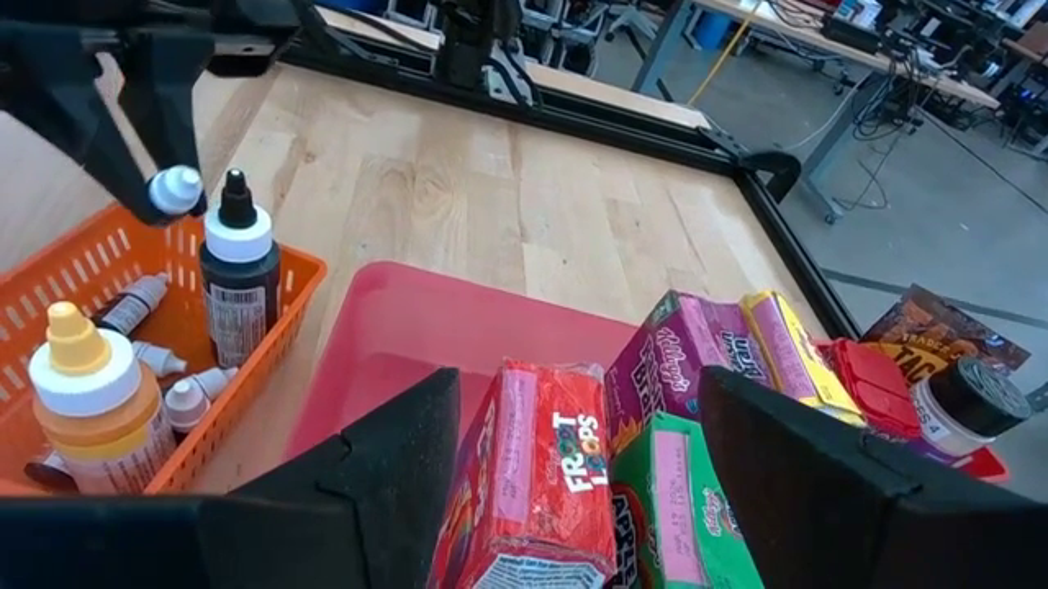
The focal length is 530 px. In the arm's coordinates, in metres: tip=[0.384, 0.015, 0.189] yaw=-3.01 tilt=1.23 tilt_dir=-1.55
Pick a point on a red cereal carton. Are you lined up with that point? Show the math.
Red cereal carton: at (526, 530)
Spot straight below the gripper: (496, 535)
Offset right in the picture ≈ 0.008 m
Offset up in the picture ≈ 0.002 m
Picture right, in the arm's axes = (cos(yaw), sin(yaw)) = (cos(-3.01), sin(-3.01)) = (-0.991, -0.131)
Picture up, in the arm's axes = (-sin(yaw), cos(yaw)) = (0.131, -0.991)
Move = offset right × picture right + offset up × picture up = 0.008 × (-0.991, -0.131) + 0.002 × (0.131, -0.991) = (-0.008, -0.003) m
Goal = tip + move = (0.384, 0.015) + (-0.008, -0.003) = (0.376, 0.012) m
Length of the move = √((-0.008)² + (-0.003)²) = 0.009 m
Lined up (within 0.02 m)? 0.009 < 0.02, so yes
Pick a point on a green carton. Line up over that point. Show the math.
Green carton: at (678, 539)
Spot straight below the gripper: (496, 535)
Offset right in the picture ≈ 0.060 m
Offset up in the picture ≈ 0.006 m
Picture right, in the arm's axes = (cos(yaw), sin(yaw)) = (cos(-3.01), sin(-3.01)) = (-0.991, -0.131)
Picture up, in the arm's axes = (-sin(yaw), cos(yaw)) = (0.131, -0.991)
Move = offset right × picture right + offset up × picture up = 0.060 × (-0.991, -0.131) + 0.006 × (0.131, -0.991) = (-0.059, -0.014) m
Goal = tip + move = (0.384, 0.015) + (-0.059, -0.014) = (0.325, 0.001) m
Length of the move = √((-0.059)² + (-0.014)²) = 0.061 m
Lined up before the move (within 0.02 m)? 0.061 ≥ 0.02, so no
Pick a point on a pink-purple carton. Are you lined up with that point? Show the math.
Pink-purple carton: at (693, 336)
Spot straight below the gripper: (496, 535)
Offset right in the picture ≈ 0.086 m
Offset up in the picture ≈ 0.100 m
Picture right, in the arm's axes = (cos(yaw), sin(yaw)) = (cos(-3.01), sin(-3.01)) = (-0.991, -0.131)
Picture up, in the arm's axes = (-sin(yaw), cos(yaw)) = (0.131, -0.991)
Move = offset right × picture right + offset up × picture up = 0.086 × (-0.991, -0.131) + 0.100 × (0.131, -0.991) = (-0.072, -0.110) m
Goal = tip + move = (0.384, 0.015) + (-0.072, -0.110) = (0.312, -0.095) m
Length of the move = √((-0.072)² + (-0.110)²) = 0.131 m
Lined up (within 0.02 m)? 0.131 ≥ 0.02, so no
